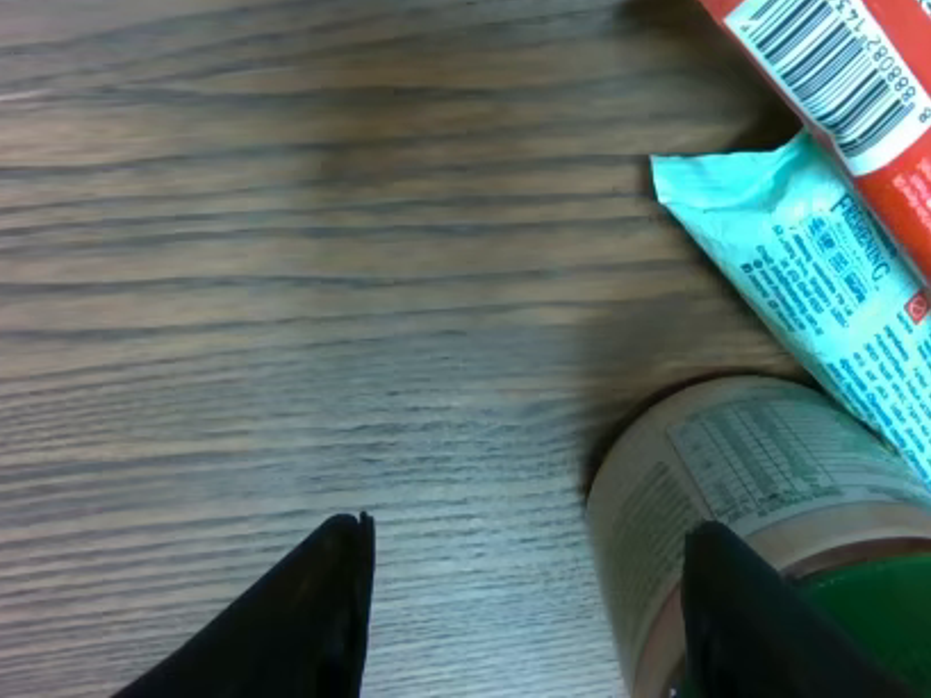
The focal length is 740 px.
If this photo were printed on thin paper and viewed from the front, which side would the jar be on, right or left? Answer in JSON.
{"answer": "right"}
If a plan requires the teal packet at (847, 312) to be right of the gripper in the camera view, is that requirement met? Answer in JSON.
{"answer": "yes"}
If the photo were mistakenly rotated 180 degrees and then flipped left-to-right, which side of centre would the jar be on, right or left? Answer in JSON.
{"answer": "right"}
